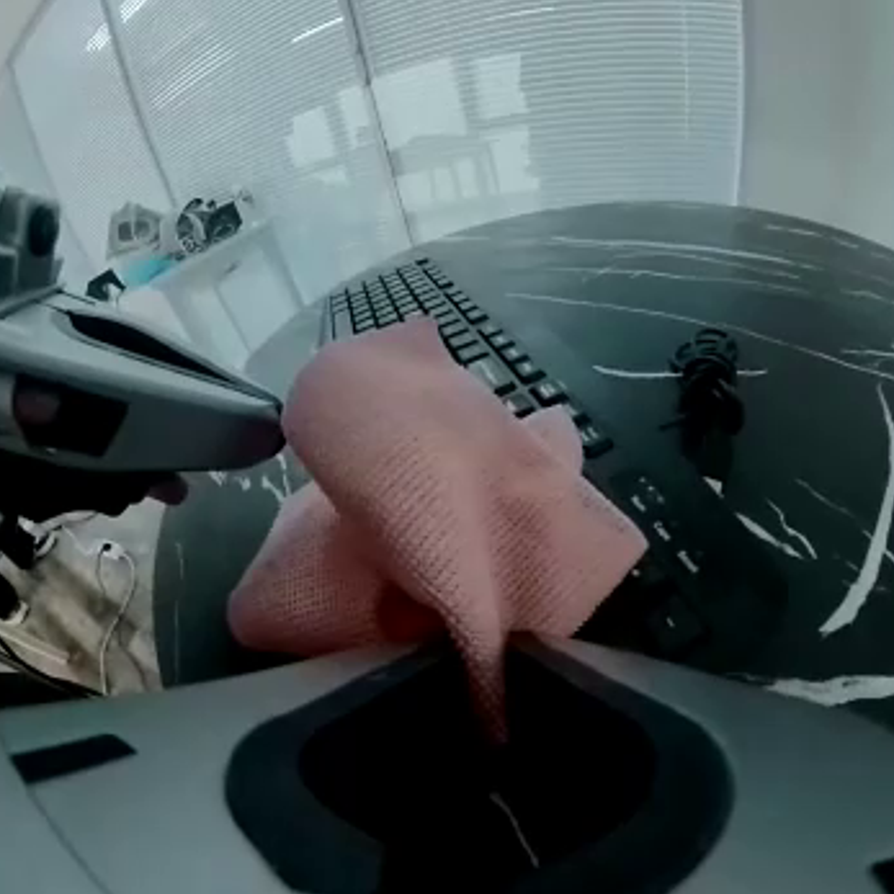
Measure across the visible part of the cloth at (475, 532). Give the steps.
Actual size ≈ 10.1 cm
Opposite edges: (309, 472), (617, 584)
Size in pixels = √((617 − 309)² + (584 − 472)²) = 328 px
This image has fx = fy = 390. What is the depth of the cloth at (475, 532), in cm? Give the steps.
Depth = focal length × actual size ÷ size in pixels = 390 × 10.1 ÷ 328 = 12.0 cm
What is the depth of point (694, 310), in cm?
27.2
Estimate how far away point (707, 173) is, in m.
0.922
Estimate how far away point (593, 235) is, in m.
0.436
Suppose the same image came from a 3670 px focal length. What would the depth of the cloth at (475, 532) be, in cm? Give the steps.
Depth = focal length × actual size ÷ size in pixels = 3670 × 10.1 ÷ 328 = 113.0 cm
